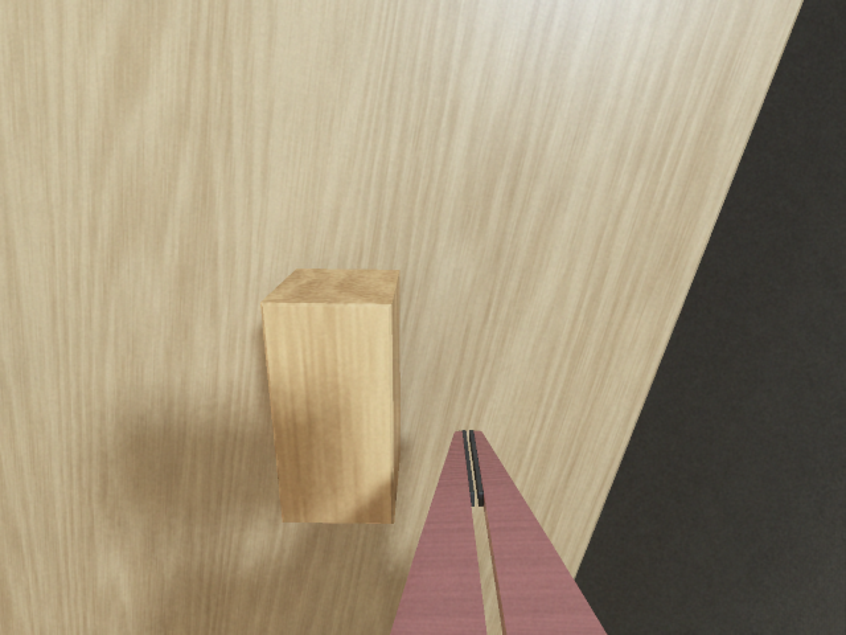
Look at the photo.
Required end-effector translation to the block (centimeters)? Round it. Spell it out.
four centimetres left, zero centimetres up and two centimetres forward
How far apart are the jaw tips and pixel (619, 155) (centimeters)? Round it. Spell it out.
twelve centimetres
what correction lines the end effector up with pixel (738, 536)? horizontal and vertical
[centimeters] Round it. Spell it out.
twenty-three centimetres right and twenty-one centimetres down
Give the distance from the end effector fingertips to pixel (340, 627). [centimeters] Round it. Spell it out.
nineteen centimetres
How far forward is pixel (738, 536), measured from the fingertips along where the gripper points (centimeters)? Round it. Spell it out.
seventeen centimetres
